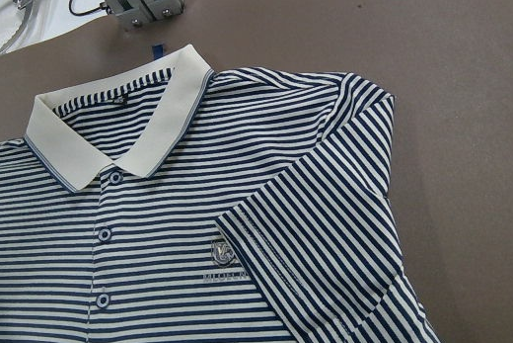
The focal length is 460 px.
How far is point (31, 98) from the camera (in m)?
0.465
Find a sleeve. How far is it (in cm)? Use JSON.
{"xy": [314, 239], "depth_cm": 30.6}
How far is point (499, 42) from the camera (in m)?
0.328
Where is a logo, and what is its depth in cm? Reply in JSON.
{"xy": [224, 257], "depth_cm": 32.6}
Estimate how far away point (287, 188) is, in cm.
32.7
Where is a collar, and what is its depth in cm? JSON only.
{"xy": [73, 160], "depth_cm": 39.9}
